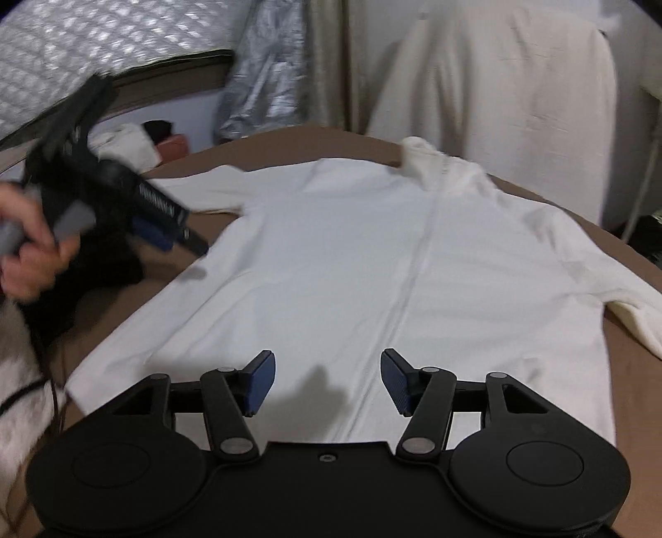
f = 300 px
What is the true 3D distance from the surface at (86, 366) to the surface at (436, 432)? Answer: Just about 0.336 m.
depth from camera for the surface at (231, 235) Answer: About 0.401 m.
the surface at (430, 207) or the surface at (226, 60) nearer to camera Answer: The surface at (430, 207) is in front.
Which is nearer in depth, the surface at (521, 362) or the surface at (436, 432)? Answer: The surface at (436, 432) sits closer.
